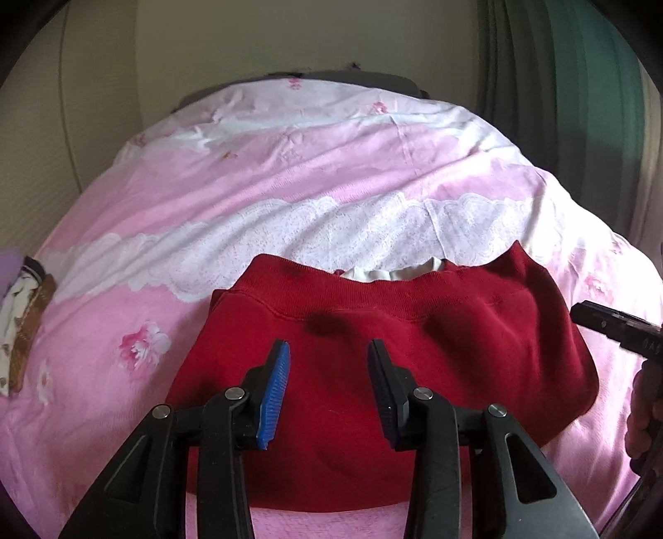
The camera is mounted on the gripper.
<question>Depth estimate for the bed cover at (289, 187), please. Answer in cm. No need to be exact.</question>
<answer>around 35 cm</answer>
<question>What's the camera depth reading for the small dark red knit garment at (414, 356)? Answer in cm. No need to be exact.</question>
<answer>around 16 cm</answer>
<question>More than 8 cm between the camera and the spot at pixel (325, 393)?</question>
<answer>yes</answer>
<question>I need the actual distance from the bed cover at (289, 187) to the small dark red knit garment at (414, 356), not the on-screen one. Answer in cm. No need to be exact.</question>
<answer>around 29 cm</answer>
<question>The spot at pixel (392, 319) from the spot at pixel (369, 275), distance? Answer in cm. No need to be exact.</question>
<answer>around 9 cm</answer>
<question>Okay, how far behind the spot at pixel (344, 362) does the spot at pixel (369, 275) sit? Answer in cm. No need to be exact.</question>
<answer>around 11 cm</answer>
<question>Let me check the distance from the spot at pixel (344, 362) to the spot at pixel (312, 358). Answer in cm. No need to be exact.</question>
<answer>around 2 cm</answer>
